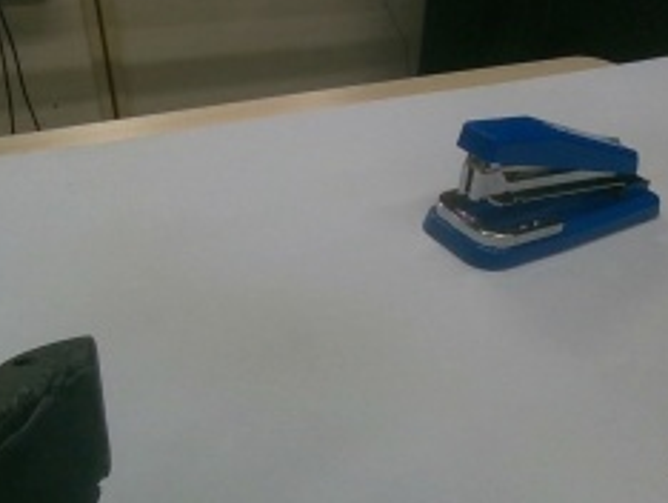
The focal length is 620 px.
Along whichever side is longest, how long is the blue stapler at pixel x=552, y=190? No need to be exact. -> about 11 centimetres
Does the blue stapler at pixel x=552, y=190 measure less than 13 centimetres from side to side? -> yes
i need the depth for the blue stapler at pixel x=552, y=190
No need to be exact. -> about 31 centimetres
